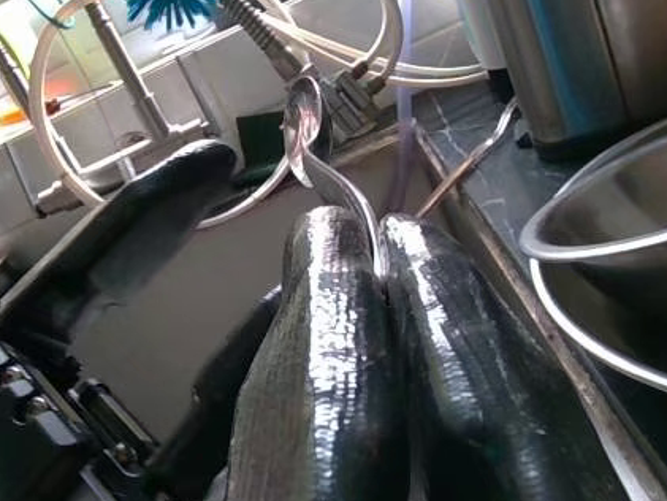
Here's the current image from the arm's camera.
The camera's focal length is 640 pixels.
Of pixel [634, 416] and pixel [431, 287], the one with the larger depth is pixel [634, 416].
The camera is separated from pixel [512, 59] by 35.0 cm.
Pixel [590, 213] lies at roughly 24.6 cm from the camera.
